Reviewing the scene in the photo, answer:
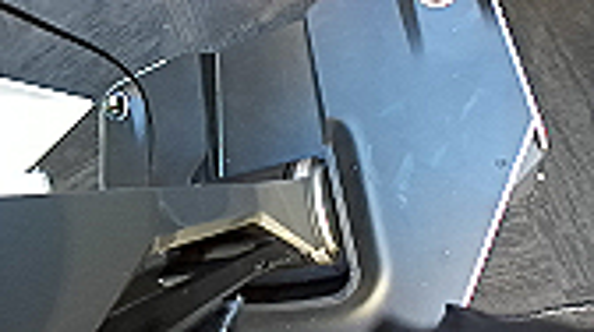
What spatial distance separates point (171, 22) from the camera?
869 mm

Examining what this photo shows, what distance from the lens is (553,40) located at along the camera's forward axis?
58.3cm

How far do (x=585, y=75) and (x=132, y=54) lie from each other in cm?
108.0

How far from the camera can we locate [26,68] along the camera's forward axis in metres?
1.092

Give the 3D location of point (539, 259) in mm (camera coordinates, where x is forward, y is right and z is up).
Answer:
(543, 444, -161)

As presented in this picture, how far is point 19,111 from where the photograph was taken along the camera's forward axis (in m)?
0.755

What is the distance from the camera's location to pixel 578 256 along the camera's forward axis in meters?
0.526

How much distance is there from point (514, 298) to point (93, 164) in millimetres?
1090

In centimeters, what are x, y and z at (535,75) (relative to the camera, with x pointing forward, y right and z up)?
(58.2, 46.9, 17.7)

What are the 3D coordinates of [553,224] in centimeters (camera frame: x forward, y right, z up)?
(54.0, 46.7, -9.8)

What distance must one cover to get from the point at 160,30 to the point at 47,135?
436 millimetres

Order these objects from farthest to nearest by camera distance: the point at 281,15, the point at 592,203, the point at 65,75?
1. the point at 65,75
2. the point at 281,15
3. the point at 592,203

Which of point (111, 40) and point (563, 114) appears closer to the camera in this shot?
point (563, 114)

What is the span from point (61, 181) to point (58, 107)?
275 mm

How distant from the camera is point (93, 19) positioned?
97.2 centimetres

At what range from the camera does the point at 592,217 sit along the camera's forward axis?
525 millimetres

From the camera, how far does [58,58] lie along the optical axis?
3.391ft

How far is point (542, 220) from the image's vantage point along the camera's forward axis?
0.545 metres

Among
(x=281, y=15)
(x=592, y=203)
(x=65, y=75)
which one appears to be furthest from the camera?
(x=65, y=75)

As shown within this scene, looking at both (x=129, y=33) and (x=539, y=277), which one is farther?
(x=129, y=33)

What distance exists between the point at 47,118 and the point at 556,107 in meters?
1.162

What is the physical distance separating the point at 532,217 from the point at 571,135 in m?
0.161

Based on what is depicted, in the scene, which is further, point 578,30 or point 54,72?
point 54,72
